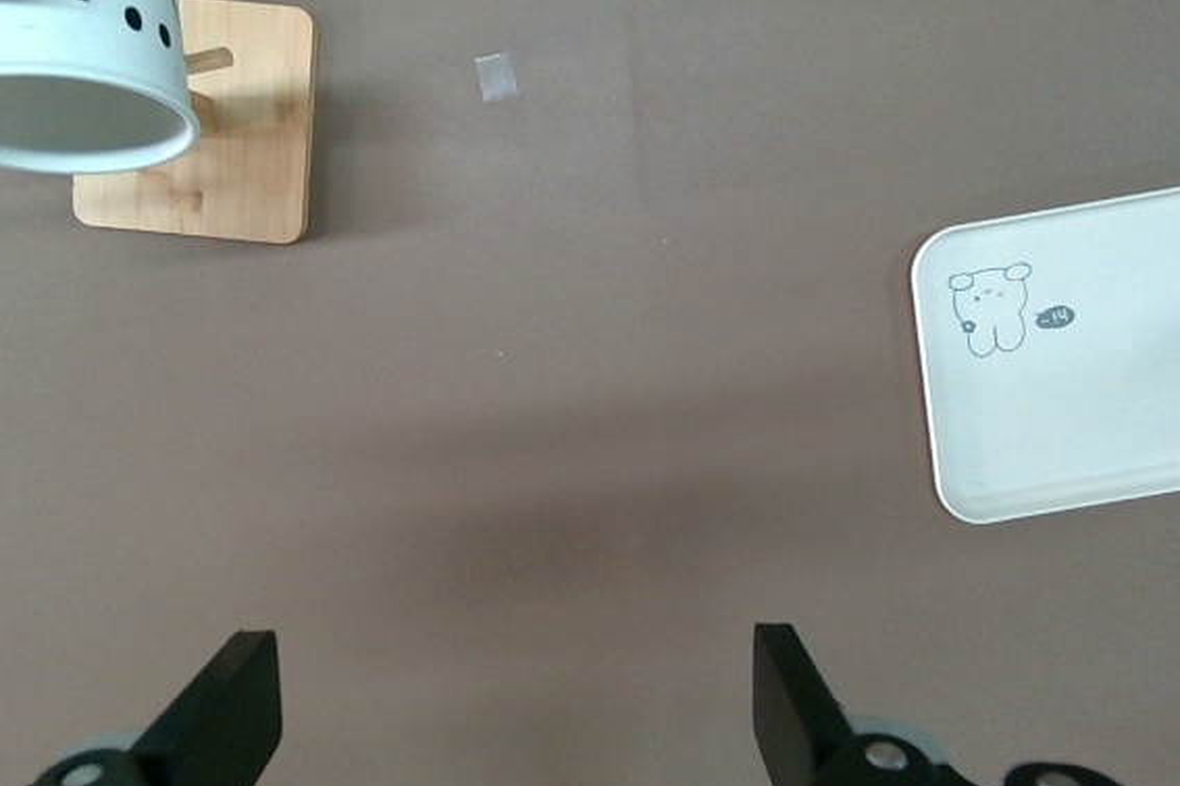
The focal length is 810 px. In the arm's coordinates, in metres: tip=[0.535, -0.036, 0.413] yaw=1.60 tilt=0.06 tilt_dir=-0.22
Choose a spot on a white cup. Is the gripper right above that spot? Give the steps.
White cup: at (55, 73)
Spot straight below the gripper: (567, 342)
Error right in the image ≈ -0.163 m
Error up in the image ≈ 0.139 m
Image right, in the arm's axes = (cos(yaw), sin(yaw)) = (cos(1.60), sin(1.60)) = (-0.029, 1.000)
Image up, in the arm's axes = (-sin(yaw), cos(yaw)) = (-1.000, -0.029)
Move = error right × image right + error up × image up = -0.163 × (-0.029, 1.000) + 0.139 × (-1.000, -0.029) = (-0.134, -0.167) m
Target = tip + move = (0.535, -0.036) + (-0.134, -0.167) = (0.401, -0.203) m
Length of the move = √((-0.134)² + (-0.167)²) = 0.214 m
Lined up (within 0.02 m)? 0.214 ≥ 0.02, so no
